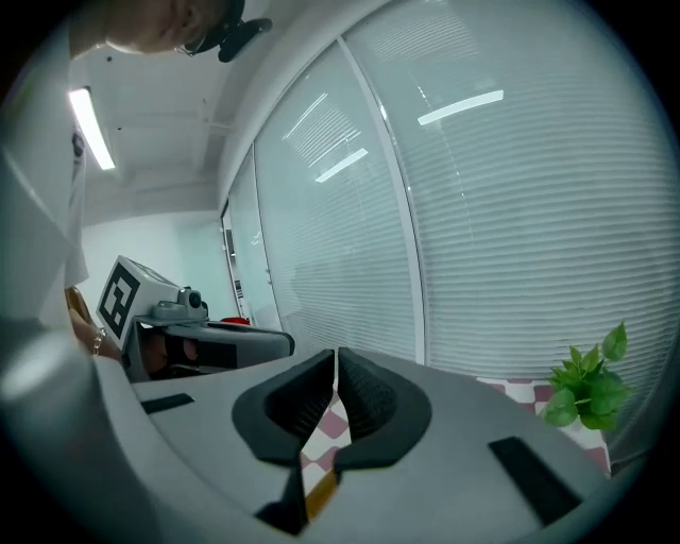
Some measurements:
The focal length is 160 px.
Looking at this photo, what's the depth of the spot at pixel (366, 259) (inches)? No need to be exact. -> 24 in.
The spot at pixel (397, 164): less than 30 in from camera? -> Yes.
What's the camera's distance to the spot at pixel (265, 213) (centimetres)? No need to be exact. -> 113 cm.
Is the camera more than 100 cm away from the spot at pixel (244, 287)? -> Yes.
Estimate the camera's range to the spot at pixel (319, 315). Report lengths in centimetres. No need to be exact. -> 86 cm.
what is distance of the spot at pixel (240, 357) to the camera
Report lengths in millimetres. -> 98 mm.
